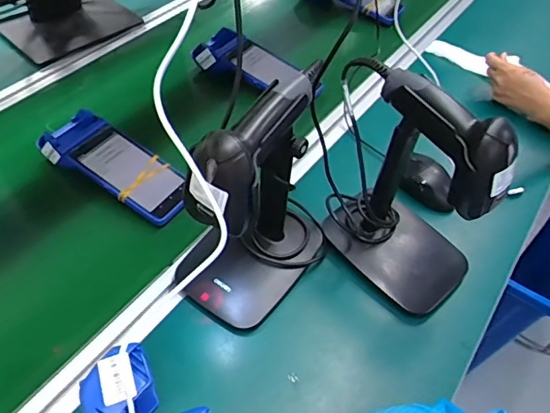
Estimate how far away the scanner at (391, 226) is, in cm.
52.4
